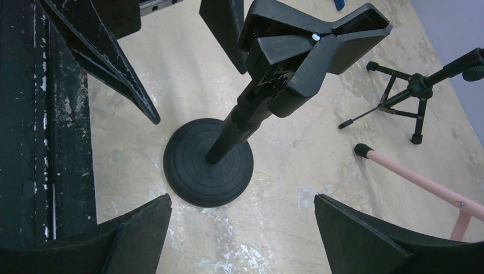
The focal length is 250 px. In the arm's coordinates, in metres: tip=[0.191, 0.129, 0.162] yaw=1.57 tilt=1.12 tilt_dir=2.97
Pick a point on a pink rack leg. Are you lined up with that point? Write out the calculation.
Pink rack leg: pixel (463, 222)
Going straight down, the gripper lands at: (199, 216)
Error right in the image ≈ 0.261 m
Error up in the image ≈ -0.010 m
Image right, in the arm's axes = (cos(yaw), sin(yaw)) = (cos(1.57), sin(1.57)) = (0.001, 1.000)
Image up, in the arm's axes = (-sin(yaw), cos(yaw)) = (-1.000, 0.001)
Move = error right * image right + error up * image up = 0.261 * (0.001, 1.000) + (-0.010) * (-1.000, 0.001) = (0.010, 0.261) m
Goal = tip + move = (0.191, 0.129) + (0.010, 0.261) = (0.201, 0.390) m
Length of the move = sqrt(0.010^2 + 0.261^2) = 0.261 m
Lined up (within 0.02 m)? 0.261 >= 0.02, so no
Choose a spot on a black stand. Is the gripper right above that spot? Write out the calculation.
Black stand: pixel (468, 65)
Going straight down, the gripper lands at: (199, 216)
Error right in the image ≈ 0.294 m
Error up in the image ≈ 0.170 m
Image right, in the arm's axes = (cos(yaw), sin(yaw)) = (cos(1.57), sin(1.57)) = (0.001, 1.000)
Image up, in the arm's axes = (-sin(yaw), cos(yaw)) = (-1.000, 0.001)
Move = error right * image right + error up * image up = 0.294 * (0.001, 1.000) + 0.170 * (-1.000, 0.001) = (-0.170, 0.294) m
Goal = tip + move = (0.191, 0.129) + (-0.170, 0.294) = (0.021, 0.423) m
Length of the move = sqrt((-0.170)^2 + 0.294^2) = 0.340 m
Lined up (within 0.02 m)? 0.340 >= 0.02, so no
